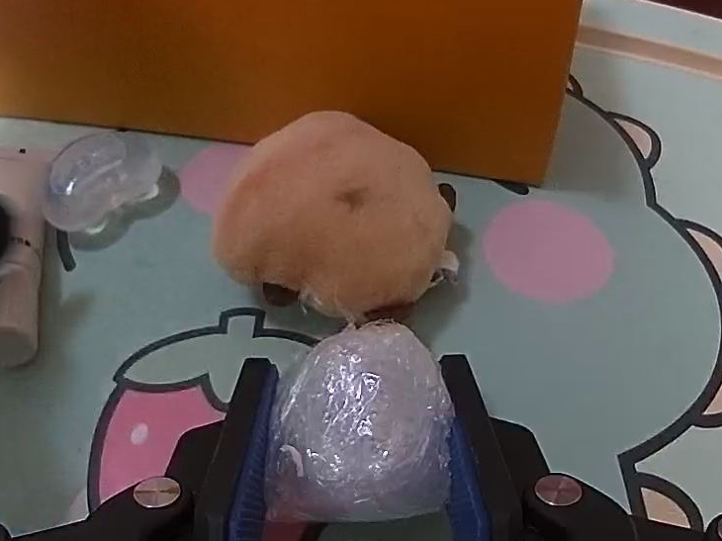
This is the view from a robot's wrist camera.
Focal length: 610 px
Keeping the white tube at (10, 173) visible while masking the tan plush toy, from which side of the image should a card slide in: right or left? Right.
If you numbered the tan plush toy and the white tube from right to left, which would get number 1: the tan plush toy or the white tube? The tan plush toy.
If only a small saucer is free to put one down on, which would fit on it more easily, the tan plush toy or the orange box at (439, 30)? The tan plush toy.
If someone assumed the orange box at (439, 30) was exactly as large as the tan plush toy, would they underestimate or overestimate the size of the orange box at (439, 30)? Underestimate.
